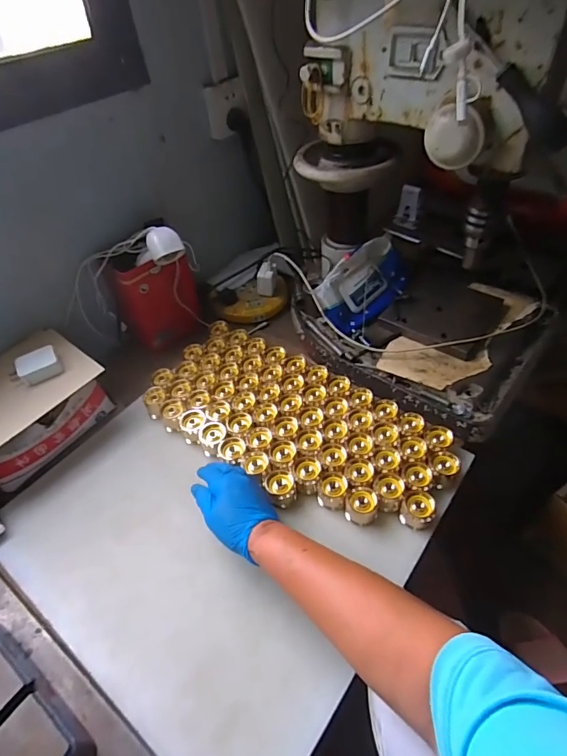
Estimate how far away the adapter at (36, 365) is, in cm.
65.0
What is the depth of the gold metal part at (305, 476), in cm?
60.9
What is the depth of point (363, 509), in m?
0.56
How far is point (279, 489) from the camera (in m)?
0.58
